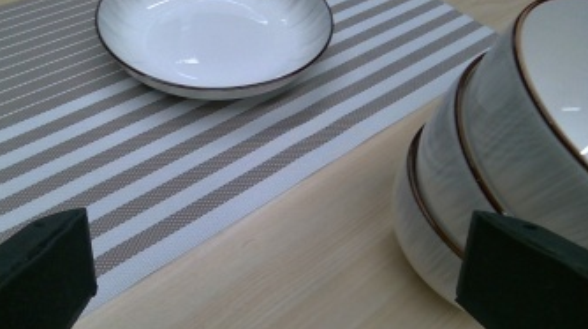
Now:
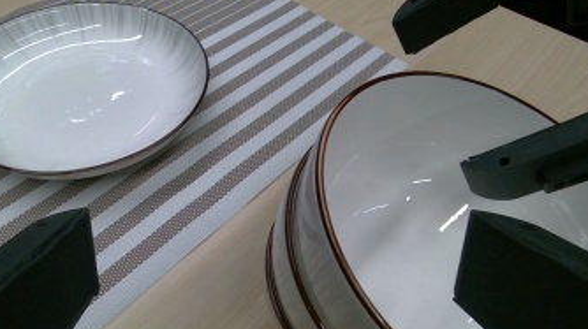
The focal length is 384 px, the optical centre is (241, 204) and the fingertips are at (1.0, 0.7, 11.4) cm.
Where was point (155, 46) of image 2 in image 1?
[276, 2]
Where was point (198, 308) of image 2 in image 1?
[313, 224]
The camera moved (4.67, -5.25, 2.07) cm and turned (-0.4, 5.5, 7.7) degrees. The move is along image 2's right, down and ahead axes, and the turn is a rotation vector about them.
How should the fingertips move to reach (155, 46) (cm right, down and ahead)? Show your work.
Same point in image 1: (276, 2)
Lens distortion: small
Without the rotation = (276, 2) rotated by (0.4, -5.5, -7.7) degrees = (212, -2)
Disparity in x = 212 - 155 = 57 px
Pixels from centre = 212 - 241 = -29 px
Depth = (focal length · move right - pixels from centre · move ahead) / disparity = (384 · 4.67 - (-29) · 2.07) / 57 = (1793.28 - (-60.03)) / 57 = 1853.31 / 57 = 32.5 cm
Right of the camera = (x - centre x) · depth / focal length = (155 - 241) · 32.5 / 384 = -7.3 cm
Down from the camera = (y - centre y) · depth / focal length = (46 - 204) · 32.5 / 384 = -13.4 cm
From the fingertips = (right, down, depth) - fingertips = (-7.3, -13.4, 32.5) - (1.0, 0.7, 11.4) = (-8.3, -14.1, 21.1) cm
Between the fingers? no
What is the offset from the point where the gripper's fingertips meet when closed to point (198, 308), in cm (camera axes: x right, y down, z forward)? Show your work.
Same point in image 1: (313, 224)
Lens distortion: small
Without the rotation = (313, 224) rotated by (0.4, -5.5, -7.7) degrees = (277, 214)
Disparity in y = 214 - 308 = -94 px
Pixels from centre = 214 - 204 = 10 px
Depth = (focal length · move down - pixels from centre · move ahead) / disparity = (384 · (-5.25) - 10 · 2.07) / (-94) = (-2016 - 20.7) / (-94) = -2036.7 / (-94) = 21.7 cm
Right of the camera = (x - centre x) · depth / focal length = (198 - 241) · 21.7 / 384 = -2.4 cm
Down from the camera = (y - centre y) · depth / focal length = (308 - 204) · 21.7 / 384 = 5.9 cm
From the fingertips = (right, down, depth) - fingertips = (-2.4, 5.9, 21.7) - (1.0, 0.7, 11.4) = (-3.4, 5.2, 10.3) cm
Between the fingers? no
